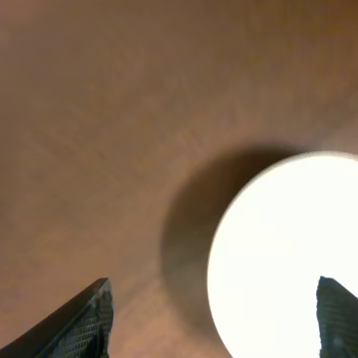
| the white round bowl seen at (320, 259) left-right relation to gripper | right |
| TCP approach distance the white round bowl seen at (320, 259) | 181 millimeters |
